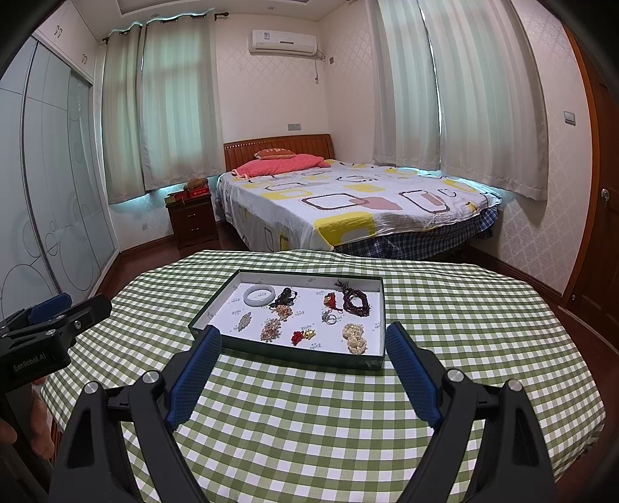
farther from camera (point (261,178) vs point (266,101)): point (266,101)
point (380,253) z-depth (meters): 0.79
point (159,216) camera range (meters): 2.25
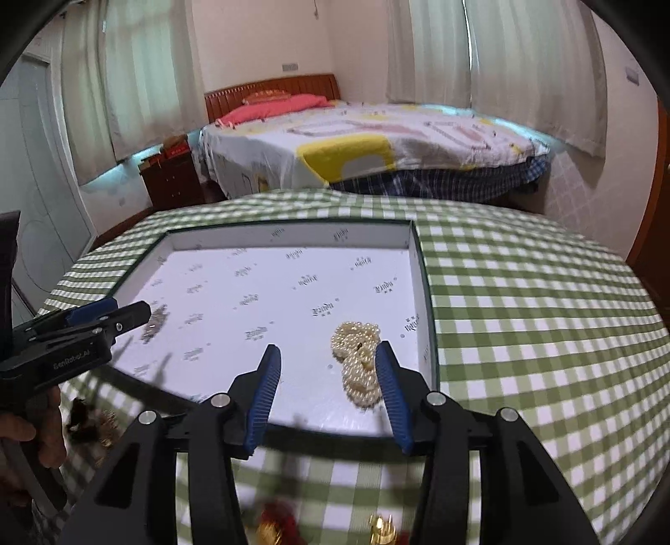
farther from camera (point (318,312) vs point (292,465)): point (318,312)
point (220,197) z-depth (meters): 1.91
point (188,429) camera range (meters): 0.06
